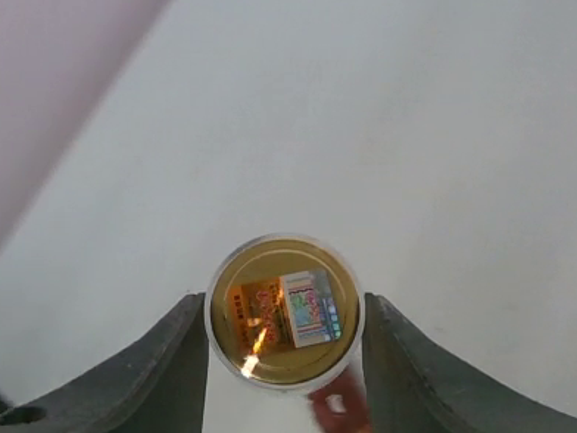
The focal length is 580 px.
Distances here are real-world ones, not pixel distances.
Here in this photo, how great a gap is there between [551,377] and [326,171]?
279 mm

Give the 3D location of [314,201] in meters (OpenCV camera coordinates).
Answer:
(0.025, -0.015, 0.561)

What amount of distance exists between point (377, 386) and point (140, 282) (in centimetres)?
52.5

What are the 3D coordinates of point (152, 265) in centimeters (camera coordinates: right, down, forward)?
(-14.6, 5.3, 61.9)

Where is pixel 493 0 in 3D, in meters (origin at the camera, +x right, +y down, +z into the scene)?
(0.204, -0.214, 0.577)

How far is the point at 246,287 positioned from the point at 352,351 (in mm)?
30

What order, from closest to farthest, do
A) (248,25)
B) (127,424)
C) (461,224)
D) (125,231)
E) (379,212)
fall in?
(127,424), (461,224), (379,212), (125,231), (248,25)

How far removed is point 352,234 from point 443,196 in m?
0.087

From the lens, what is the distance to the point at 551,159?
0.469m

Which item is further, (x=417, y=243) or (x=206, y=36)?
(x=206, y=36)

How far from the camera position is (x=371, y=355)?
133 millimetres

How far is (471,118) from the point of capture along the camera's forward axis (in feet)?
1.716

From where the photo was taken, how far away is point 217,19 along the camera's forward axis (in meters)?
0.787

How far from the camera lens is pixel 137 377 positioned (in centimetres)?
8.9

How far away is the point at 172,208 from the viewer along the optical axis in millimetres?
647

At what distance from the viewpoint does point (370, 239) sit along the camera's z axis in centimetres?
51.2

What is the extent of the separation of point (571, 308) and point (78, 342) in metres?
0.481

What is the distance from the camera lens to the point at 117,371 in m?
0.093

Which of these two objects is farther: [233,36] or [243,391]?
[233,36]

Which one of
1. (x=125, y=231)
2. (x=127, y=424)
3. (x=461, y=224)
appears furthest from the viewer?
(x=125, y=231)

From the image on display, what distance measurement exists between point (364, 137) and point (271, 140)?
0.361 ft

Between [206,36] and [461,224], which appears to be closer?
[461,224]

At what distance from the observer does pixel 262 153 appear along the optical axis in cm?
62.5
